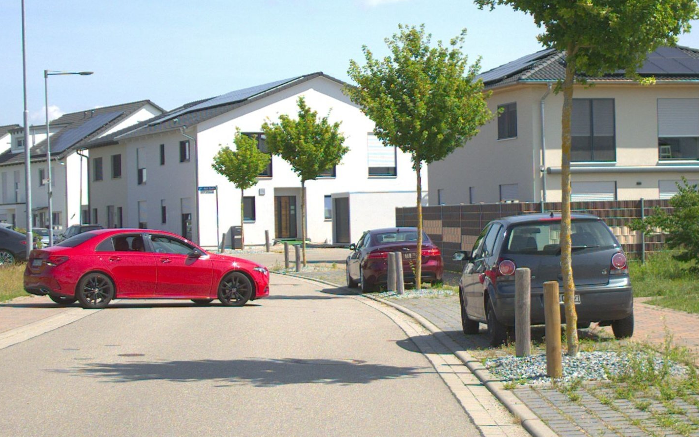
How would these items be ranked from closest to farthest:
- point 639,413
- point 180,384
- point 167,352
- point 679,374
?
point 639,413 < point 679,374 < point 180,384 < point 167,352

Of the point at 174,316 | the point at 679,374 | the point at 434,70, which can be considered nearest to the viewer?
the point at 679,374

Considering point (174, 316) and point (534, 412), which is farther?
point (174, 316)

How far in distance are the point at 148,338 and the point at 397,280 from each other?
16800 mm

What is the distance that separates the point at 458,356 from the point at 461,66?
1730 cm

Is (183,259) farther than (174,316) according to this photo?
Yes

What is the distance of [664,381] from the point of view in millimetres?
13778

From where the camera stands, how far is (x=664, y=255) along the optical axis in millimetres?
38516

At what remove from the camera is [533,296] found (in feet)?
54.9

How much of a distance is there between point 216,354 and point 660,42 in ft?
19.9

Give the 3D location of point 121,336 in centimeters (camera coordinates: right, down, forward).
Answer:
(-288, 148, 2105)

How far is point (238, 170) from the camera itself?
7340cm

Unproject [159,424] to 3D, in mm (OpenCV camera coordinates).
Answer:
(-1389, 1491, 12195)

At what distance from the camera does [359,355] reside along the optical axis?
18.6 metres

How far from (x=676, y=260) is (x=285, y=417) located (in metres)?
26.4

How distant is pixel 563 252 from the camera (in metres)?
18.5

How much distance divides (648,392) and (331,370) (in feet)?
13.3

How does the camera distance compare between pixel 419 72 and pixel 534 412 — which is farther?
pixel 419 72

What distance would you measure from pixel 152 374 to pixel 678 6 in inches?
235

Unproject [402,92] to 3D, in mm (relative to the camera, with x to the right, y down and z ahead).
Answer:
(1119, -2631, 35091)

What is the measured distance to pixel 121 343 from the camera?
2022cm

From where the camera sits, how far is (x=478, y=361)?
17.0 meters

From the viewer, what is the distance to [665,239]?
3891 cm
